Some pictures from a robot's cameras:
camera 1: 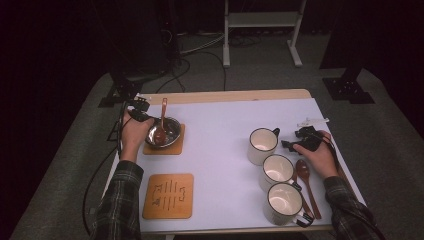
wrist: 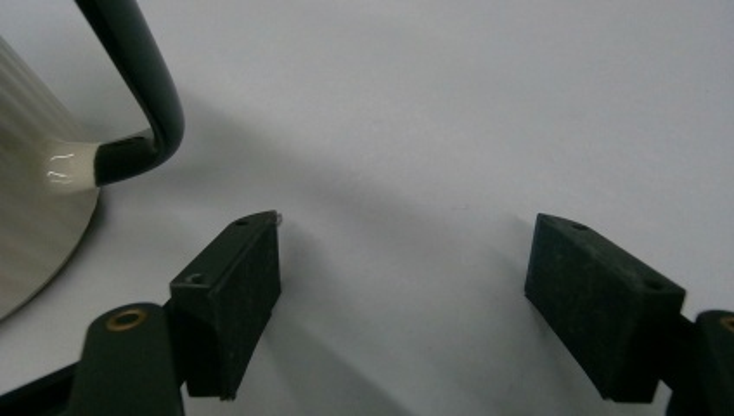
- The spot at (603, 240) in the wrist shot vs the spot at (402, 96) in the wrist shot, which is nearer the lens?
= spot at (603, 240) in the wrist shot
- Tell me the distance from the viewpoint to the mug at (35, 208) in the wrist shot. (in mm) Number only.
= 88
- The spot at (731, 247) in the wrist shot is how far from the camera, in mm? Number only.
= 109
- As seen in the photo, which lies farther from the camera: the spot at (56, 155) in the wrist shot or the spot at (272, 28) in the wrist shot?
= spot at (272, 28) in the wrist shot
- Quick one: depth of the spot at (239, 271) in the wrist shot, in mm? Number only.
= 68
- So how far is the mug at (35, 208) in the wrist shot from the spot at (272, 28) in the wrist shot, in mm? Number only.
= 111
